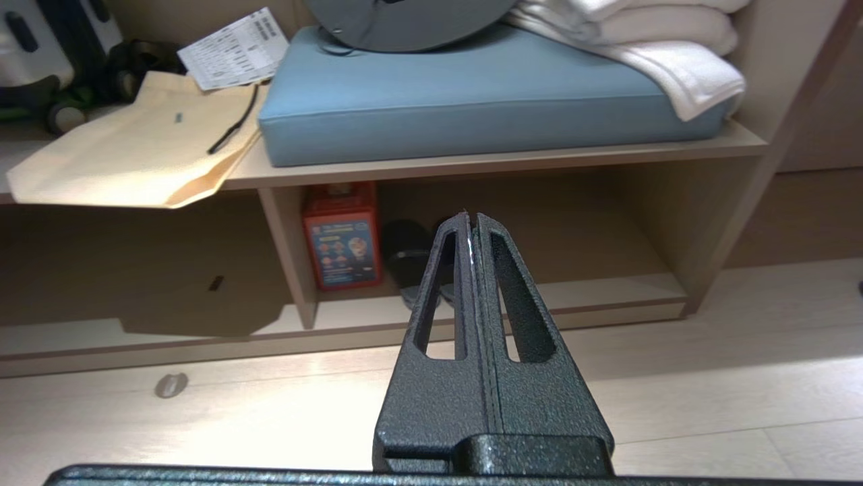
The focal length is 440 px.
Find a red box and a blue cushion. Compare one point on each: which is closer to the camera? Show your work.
Red box: pixel (340, 213), depth ≈ 83.8 cm
Blue cushion: pixel (504, 93), depth ≈ 64.2 cm
Comparison: 64.2 < 83.8
Closer: blue cushion
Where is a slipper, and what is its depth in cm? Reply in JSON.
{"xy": [406, 238], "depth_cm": 101.4}
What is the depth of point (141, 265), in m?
1.01
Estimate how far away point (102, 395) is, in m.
0.85
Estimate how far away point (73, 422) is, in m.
0.81
